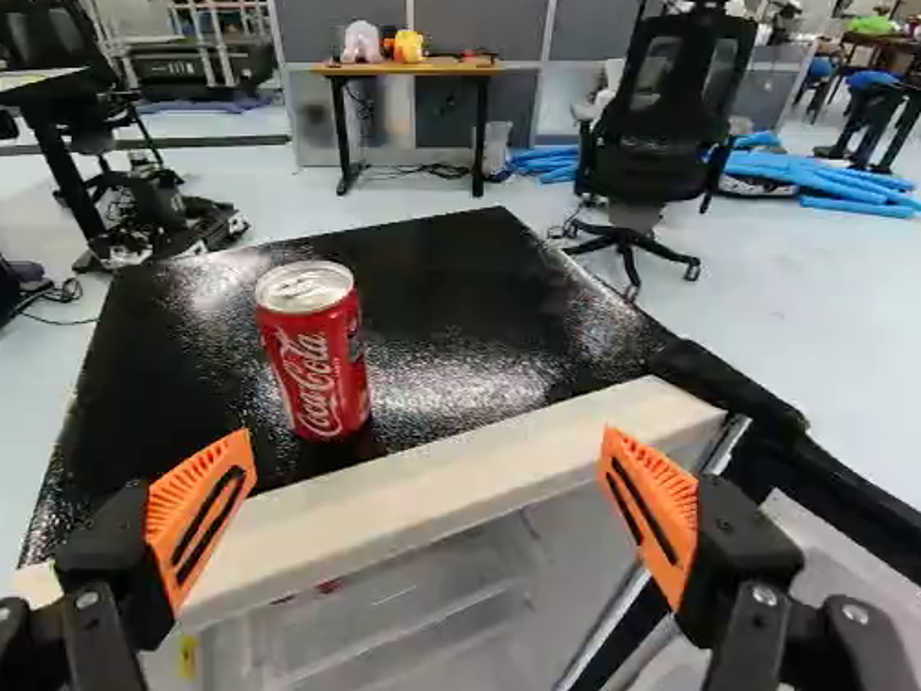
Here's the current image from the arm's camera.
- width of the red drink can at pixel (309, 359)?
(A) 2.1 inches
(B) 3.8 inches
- A
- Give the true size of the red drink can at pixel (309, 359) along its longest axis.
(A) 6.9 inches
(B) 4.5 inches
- B
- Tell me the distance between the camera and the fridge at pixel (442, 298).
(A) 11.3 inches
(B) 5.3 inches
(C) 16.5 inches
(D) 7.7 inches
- C
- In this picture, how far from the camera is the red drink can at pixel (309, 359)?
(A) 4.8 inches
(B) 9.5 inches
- B
